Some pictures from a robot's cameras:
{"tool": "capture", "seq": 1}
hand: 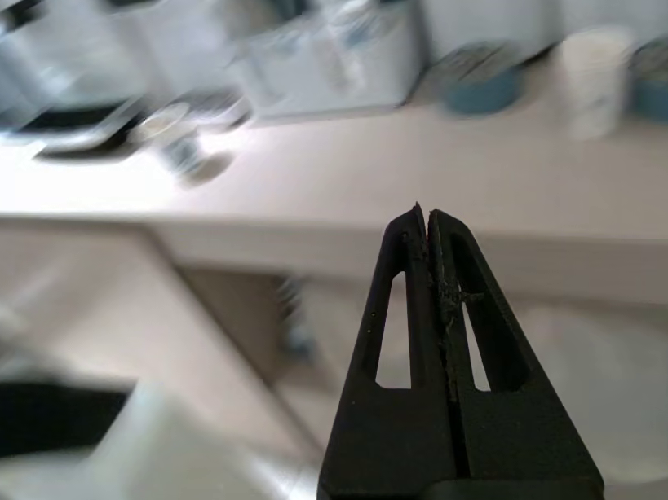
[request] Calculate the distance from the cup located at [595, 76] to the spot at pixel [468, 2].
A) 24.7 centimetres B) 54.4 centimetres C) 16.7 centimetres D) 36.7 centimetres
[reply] A
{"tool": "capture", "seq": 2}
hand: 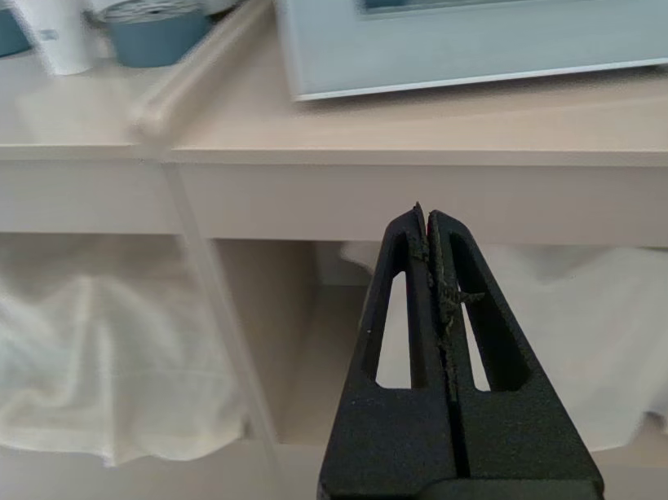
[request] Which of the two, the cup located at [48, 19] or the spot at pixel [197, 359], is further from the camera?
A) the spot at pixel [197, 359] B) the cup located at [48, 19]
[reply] A
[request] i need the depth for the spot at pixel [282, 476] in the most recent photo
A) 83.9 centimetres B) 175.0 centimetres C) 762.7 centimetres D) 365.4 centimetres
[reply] A
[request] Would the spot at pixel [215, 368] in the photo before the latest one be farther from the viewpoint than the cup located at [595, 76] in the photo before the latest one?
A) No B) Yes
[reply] B
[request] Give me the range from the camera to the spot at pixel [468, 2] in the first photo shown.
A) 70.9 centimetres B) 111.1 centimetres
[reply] A
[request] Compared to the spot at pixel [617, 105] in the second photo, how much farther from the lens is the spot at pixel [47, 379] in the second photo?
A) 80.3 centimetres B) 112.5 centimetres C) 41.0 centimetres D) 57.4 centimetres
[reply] C
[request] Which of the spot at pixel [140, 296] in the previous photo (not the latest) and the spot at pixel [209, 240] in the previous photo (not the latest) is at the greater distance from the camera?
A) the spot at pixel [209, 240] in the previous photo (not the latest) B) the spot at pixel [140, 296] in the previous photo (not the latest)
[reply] B
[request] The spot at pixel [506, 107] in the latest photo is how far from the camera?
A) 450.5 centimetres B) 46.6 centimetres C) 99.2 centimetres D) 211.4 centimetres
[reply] B
